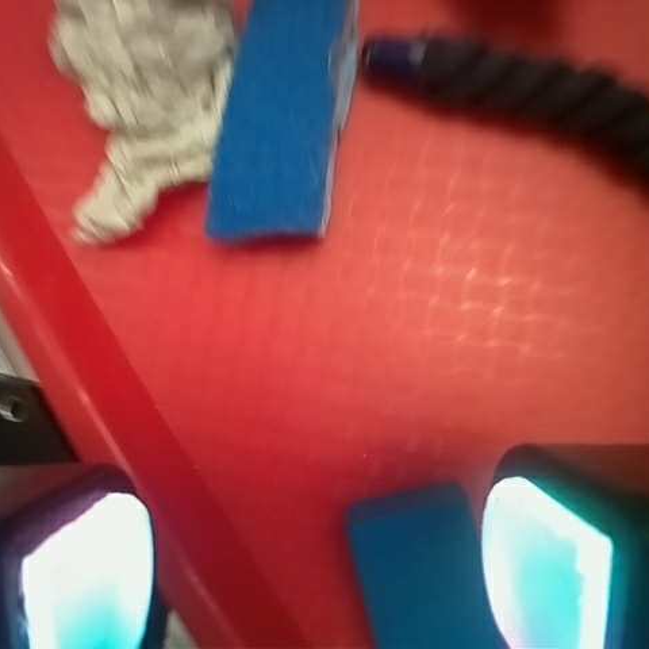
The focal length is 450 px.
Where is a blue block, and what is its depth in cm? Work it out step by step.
Location: (285, 114)
Endpoints: (227, 109), (340, 130)
Size in pixels = sqrt((340 - 227)**2 + (130 - 109)**2) = 115 px
True size ~ 2.9 cm
Depth = focal length * true size / size in pixels = 450 * 2.9 / 115 = 11.3 cm
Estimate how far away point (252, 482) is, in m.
0.122
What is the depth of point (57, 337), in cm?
11.7
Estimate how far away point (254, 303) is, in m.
0.124
